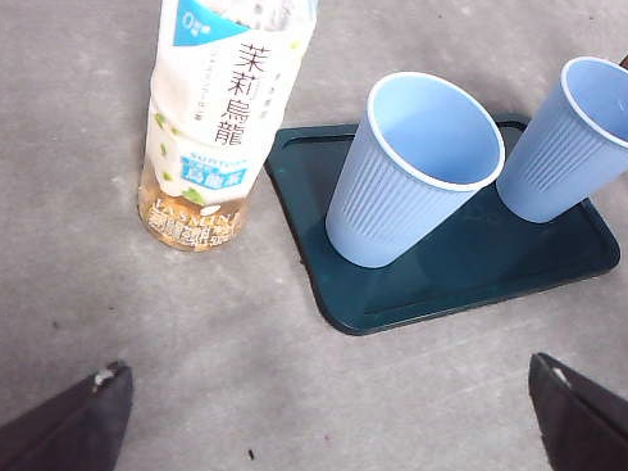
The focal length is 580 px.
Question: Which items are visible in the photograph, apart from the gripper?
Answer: A bottle, two cups and a tray.

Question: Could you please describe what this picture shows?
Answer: The picture shows a labelled drink bottle standing beside a dark tray that holds two light blue cups, with the dark tips of a gripper visible at the lower corners.

Question: Please report the distance between the lens and the spot at (176, 118).
Answer: Approx. 273 millimeters.

Question: I'm checking: the jasmine bottle at pixel (221, 93) further than 100 millimeters from the camera? Write 1 for yes and 0 for no.
Answer: 1

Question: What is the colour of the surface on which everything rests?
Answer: The surface is grey.

Question: Need depth of the spot at (445, 435) from the camera.
Answer: Approx. 351 millimeters.

Question: How far off is the spot at (137, 105) from whoever took this picture?
Answer: Approx. 413 millimeters.

